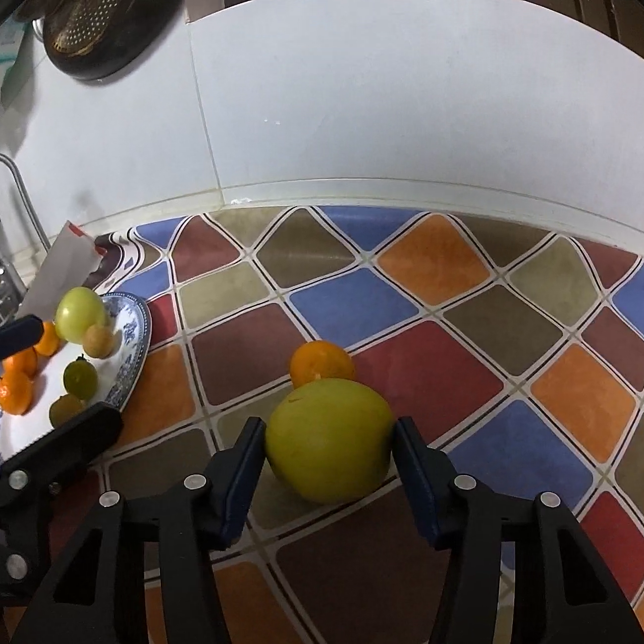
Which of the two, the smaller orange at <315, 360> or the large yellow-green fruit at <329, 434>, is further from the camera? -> The smaller orange is further.
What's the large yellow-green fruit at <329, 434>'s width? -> About 45 mm.
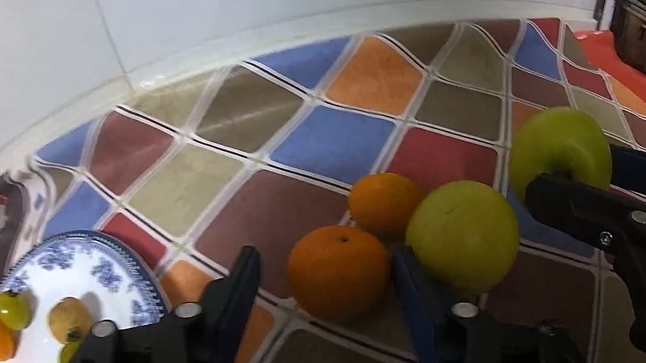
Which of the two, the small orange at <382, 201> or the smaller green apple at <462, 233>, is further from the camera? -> The small orange is further.
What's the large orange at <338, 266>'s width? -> About 38 mm.
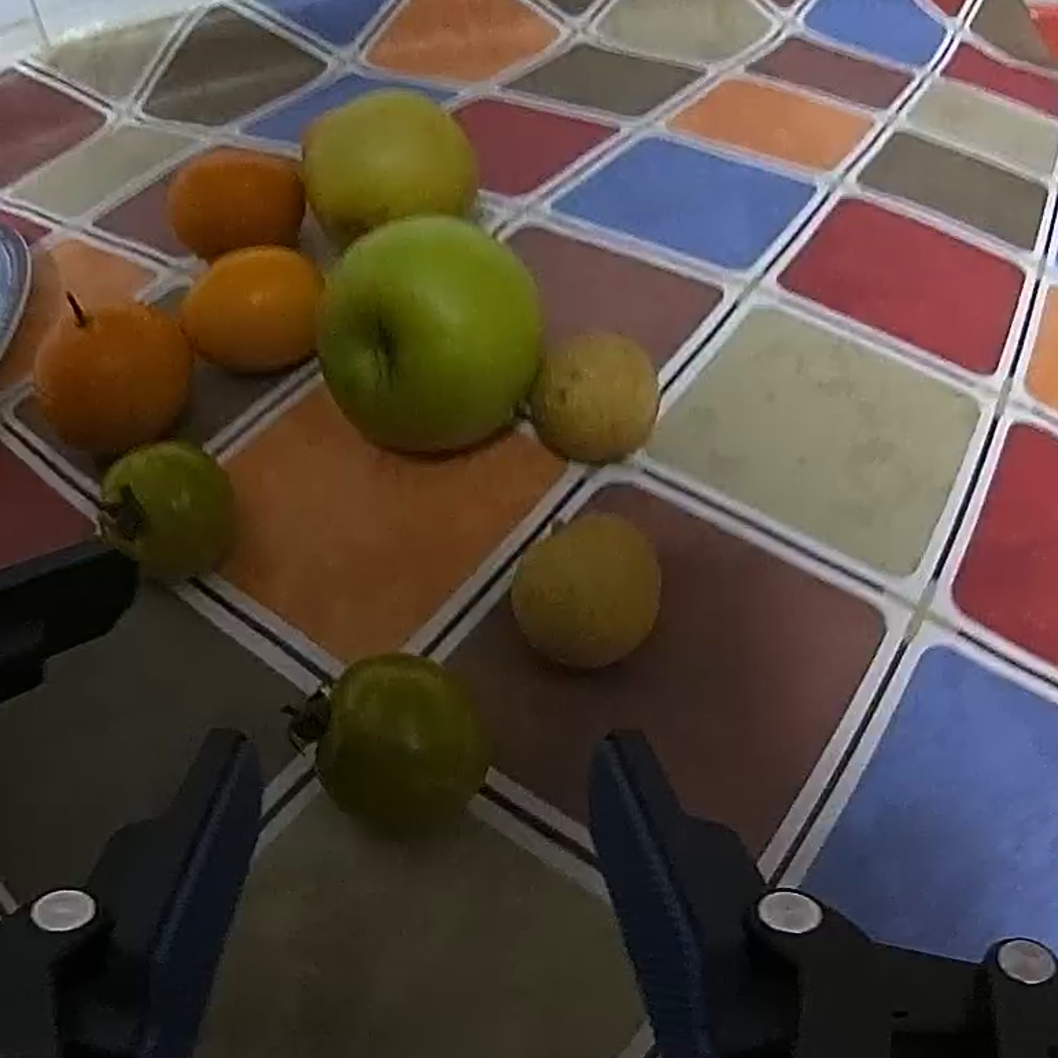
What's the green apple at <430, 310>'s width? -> About 46 mm.
